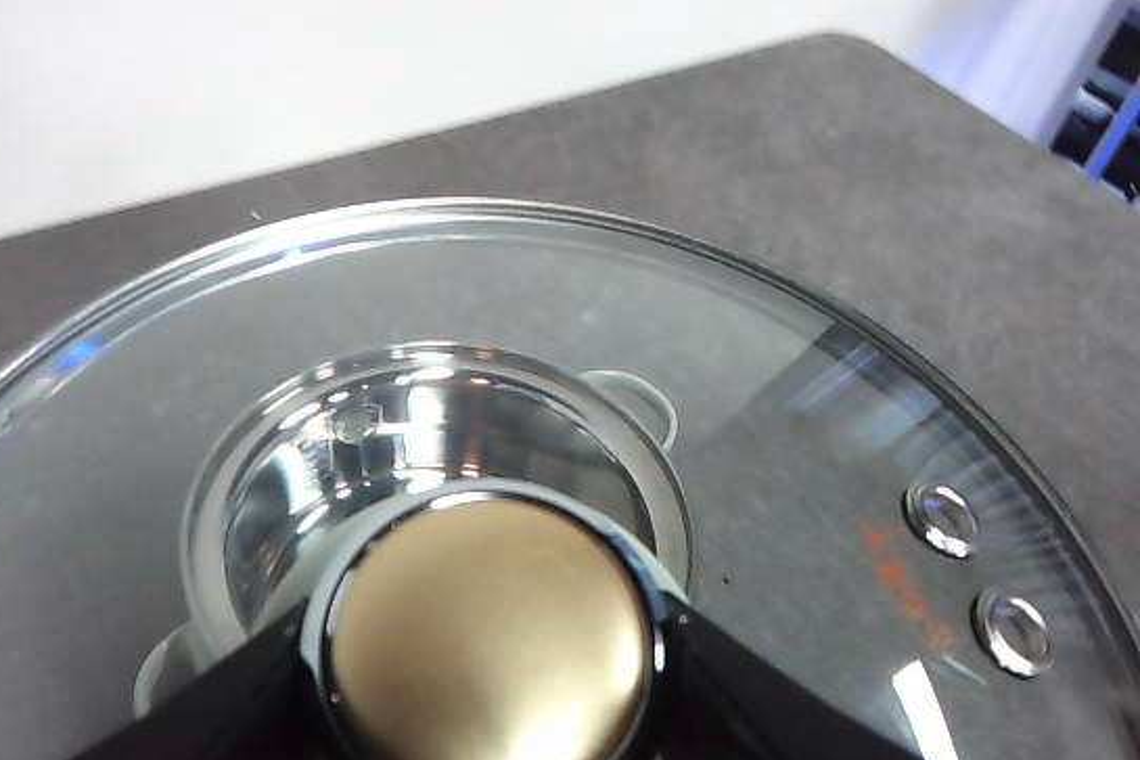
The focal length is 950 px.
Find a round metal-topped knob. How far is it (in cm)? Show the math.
Pixel: (492, 631)
Edges: (331, 657), (651, 657)
Apparent size = 651 − 331 = 320 px
True size ≈ 3.4 cm
Distance from the camera = focal length × true size / apparent size = 950 × 3.4 / 320 = 10.1 cm
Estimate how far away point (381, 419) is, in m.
0.49
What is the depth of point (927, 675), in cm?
55.7
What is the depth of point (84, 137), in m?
0.72
